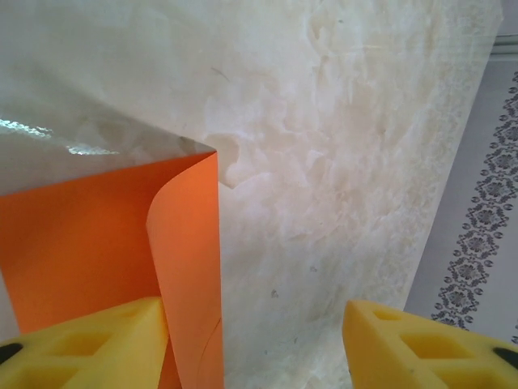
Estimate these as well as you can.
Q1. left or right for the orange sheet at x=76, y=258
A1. left

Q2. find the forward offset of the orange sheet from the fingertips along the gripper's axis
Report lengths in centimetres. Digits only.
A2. 2.9

